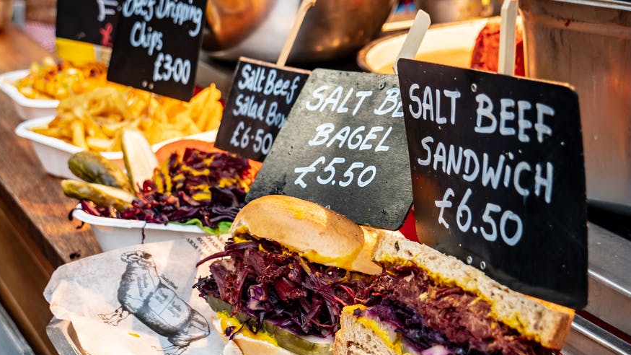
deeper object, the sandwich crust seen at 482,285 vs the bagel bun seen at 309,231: The bagel bun.
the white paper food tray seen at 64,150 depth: 102.0 cm.
